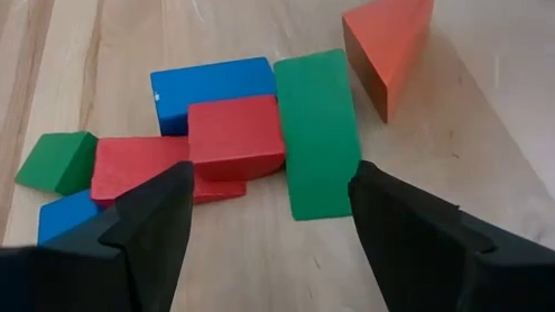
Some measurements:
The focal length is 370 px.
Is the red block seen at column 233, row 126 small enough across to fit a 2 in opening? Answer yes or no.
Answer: Yes
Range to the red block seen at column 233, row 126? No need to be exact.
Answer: Around 6 in
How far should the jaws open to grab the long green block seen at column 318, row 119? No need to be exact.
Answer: Around 1 in
